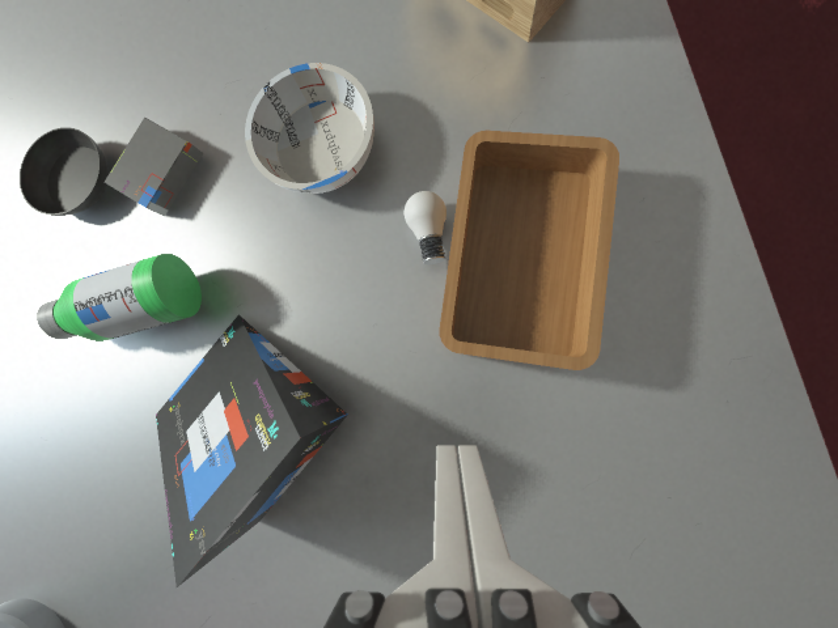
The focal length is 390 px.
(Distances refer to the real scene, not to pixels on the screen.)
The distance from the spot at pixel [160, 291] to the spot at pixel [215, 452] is 0.117m.
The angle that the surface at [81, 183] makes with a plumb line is 90°.
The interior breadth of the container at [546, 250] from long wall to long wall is 0.081m.
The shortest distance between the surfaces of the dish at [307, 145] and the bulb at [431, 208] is 0.043m.
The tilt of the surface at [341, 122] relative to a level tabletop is 0°.
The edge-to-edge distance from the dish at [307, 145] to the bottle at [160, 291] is 0.090m.
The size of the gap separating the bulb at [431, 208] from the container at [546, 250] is 0.004m.
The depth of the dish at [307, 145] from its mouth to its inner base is 0.024m.
